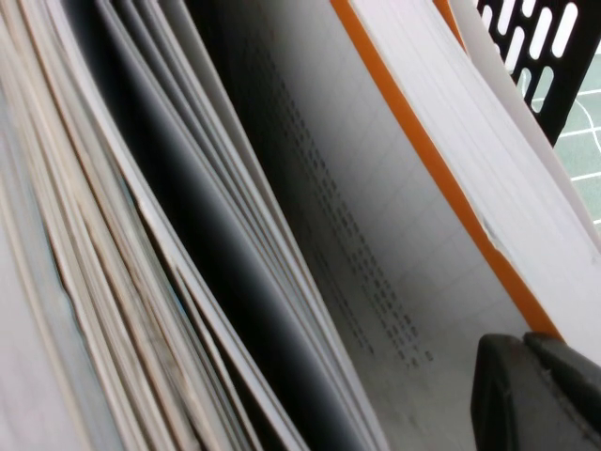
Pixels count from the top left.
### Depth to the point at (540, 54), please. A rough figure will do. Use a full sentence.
Seen from the camera, the point at (540, 54) lies at a depth of 29 centimeters.

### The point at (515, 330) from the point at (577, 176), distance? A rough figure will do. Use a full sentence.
The 3D distance between the point at (515, 330) and the point at (577, 176) comes to 45 centimeters.

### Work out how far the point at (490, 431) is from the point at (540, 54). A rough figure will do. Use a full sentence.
The Euclidean distance from the point at (490, 431) to the point at (540, 54) measures 24 centimeters.

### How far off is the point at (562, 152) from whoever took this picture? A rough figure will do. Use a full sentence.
Measured from the camera, the point at (562, 152) is 52 centimeters away.

